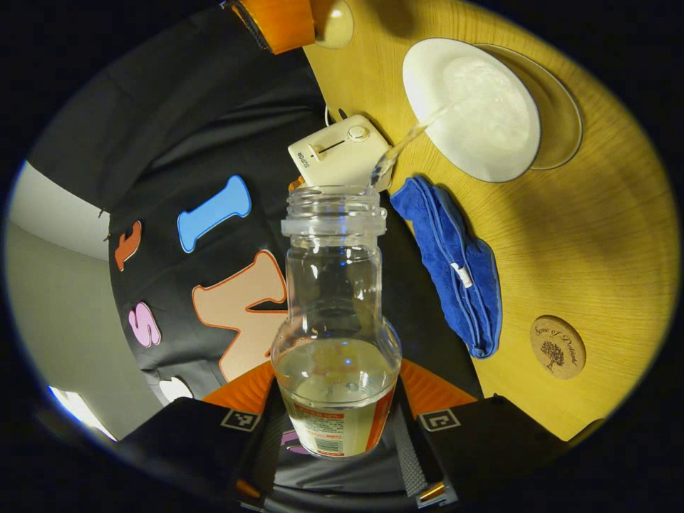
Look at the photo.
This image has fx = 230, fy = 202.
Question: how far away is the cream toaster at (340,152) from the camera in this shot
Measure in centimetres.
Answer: approximately 30.5 cm

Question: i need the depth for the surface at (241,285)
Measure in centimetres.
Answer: approximately 50.9 cm

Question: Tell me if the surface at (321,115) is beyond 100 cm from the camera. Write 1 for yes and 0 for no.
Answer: 0

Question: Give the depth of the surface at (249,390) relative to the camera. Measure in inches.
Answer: approximately 3.4 in

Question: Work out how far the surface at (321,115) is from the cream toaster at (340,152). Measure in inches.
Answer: approximately 12.4 in

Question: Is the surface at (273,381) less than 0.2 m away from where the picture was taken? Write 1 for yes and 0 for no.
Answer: 1

